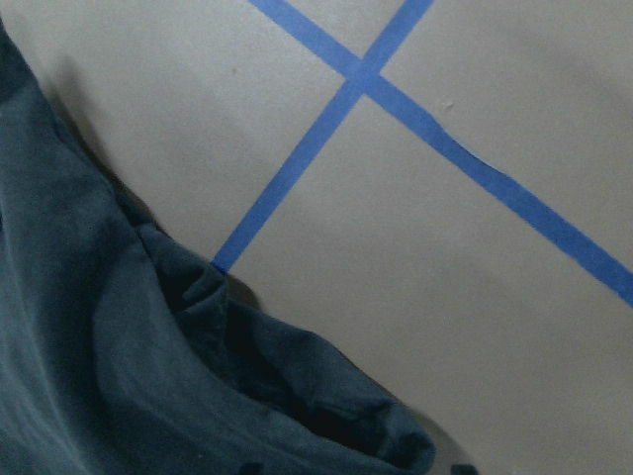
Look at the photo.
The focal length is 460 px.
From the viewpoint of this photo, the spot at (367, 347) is 203 mm away.
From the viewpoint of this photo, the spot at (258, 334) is 209 mm away.
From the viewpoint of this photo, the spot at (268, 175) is 213 mm away.
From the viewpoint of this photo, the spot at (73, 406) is 184 mm away.
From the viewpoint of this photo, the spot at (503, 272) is 184 mm away.
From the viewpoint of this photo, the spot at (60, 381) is 184 mm away.
